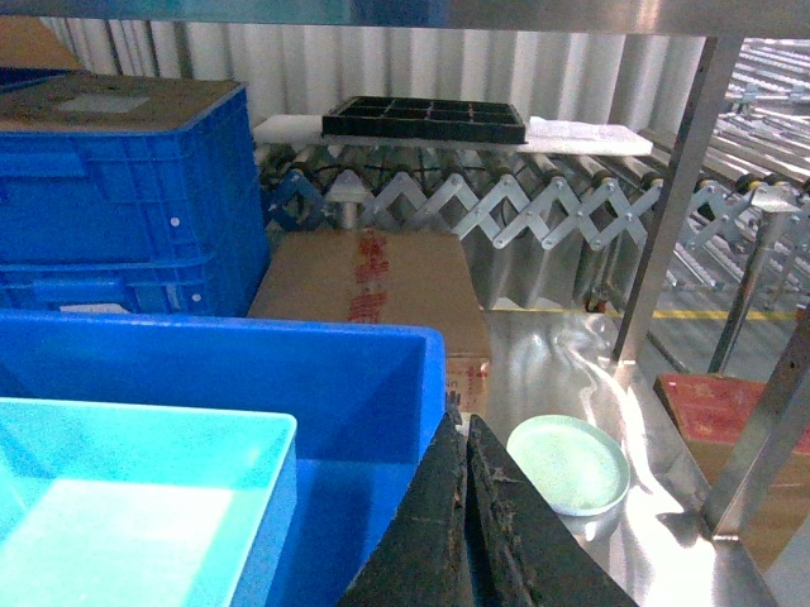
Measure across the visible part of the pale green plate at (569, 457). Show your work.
Actual span ≈ 19.0 cm
Opposite edges: (537, 416), (612, 511)
Apparent span = sqrt((612 - 537)^2 + (511 - 416)^2) = 121 px
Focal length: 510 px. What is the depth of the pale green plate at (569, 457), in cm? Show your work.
Depth = focal length * actual span / apparent span = 510 * 19.0 / 121 = 80.1 cm
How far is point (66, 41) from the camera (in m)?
1.409
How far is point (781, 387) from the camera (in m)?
0.560
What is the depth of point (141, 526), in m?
0.474
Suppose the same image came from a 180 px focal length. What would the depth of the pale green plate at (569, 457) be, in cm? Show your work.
Depth = focal length * actual span / apparent span = 180 * 19.0 / 121 = 28.3 cm
